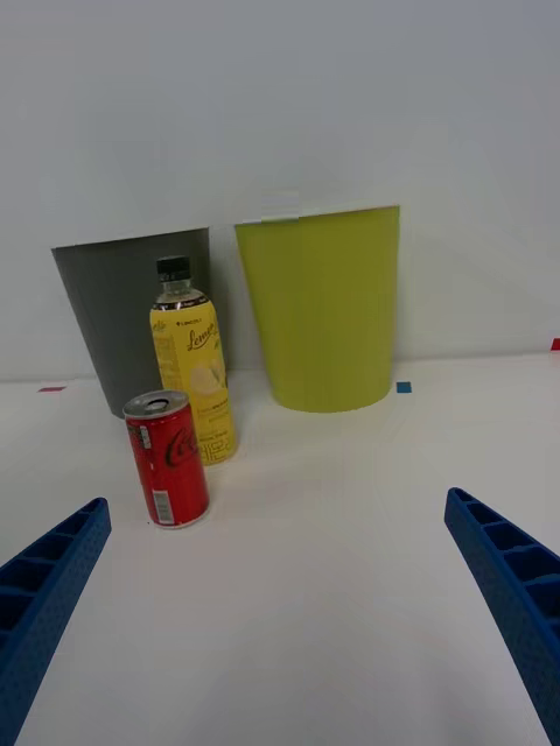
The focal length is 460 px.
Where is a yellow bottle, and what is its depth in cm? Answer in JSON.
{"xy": [186, 332], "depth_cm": 41.5}
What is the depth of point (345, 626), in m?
0.272
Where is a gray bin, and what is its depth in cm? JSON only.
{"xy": [111, 296], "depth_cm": 51.7}
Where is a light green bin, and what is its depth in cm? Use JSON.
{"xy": [323, 307], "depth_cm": 49.8}
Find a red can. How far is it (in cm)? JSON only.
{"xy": [162, 434], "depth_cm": 34.4}
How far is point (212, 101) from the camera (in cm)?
58.7
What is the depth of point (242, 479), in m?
0.435
